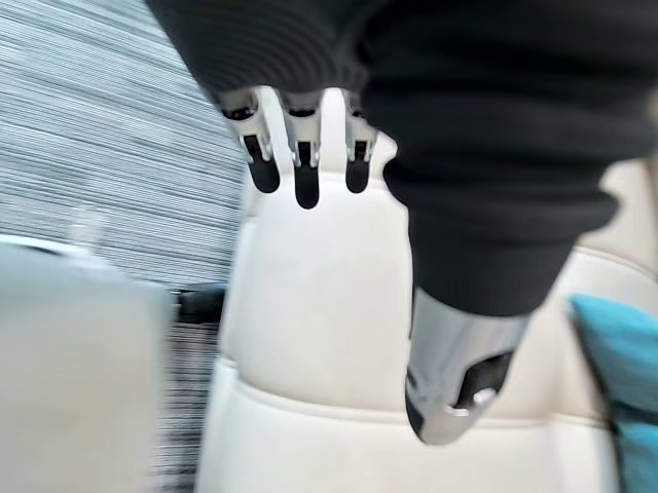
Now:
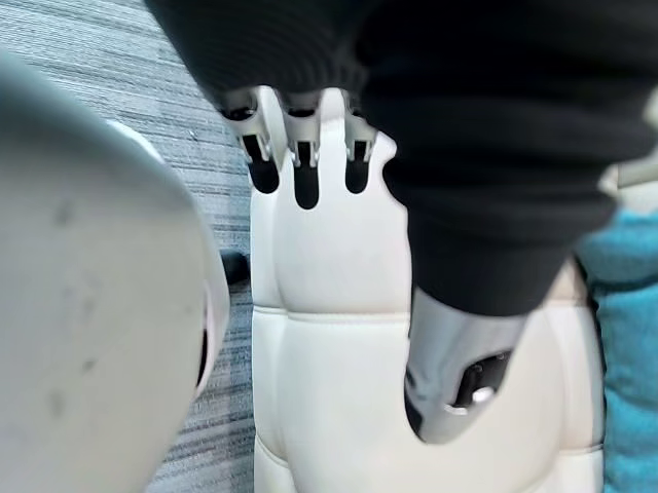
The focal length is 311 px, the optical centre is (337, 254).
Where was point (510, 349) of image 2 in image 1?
on the gripper
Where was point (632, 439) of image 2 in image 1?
out of view
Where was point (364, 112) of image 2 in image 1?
on the gripper
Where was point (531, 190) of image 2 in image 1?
on the gripper
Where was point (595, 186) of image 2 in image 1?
on the gripper
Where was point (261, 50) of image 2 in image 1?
on the gripper
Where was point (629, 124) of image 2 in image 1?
on the gripper
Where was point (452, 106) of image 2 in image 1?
on the gripper
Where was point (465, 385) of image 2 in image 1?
on the gripper
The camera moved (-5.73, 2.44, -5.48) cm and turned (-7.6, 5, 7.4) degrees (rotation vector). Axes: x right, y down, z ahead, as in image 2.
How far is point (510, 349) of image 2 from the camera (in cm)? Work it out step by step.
In image 1: it moves with the camera, so can't triangulate
Estimated depth: about 6.8 cm
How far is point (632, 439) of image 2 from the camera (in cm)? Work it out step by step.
In image 1: out of view, so can't triangulate
Estimated depth: about 37.9 cm
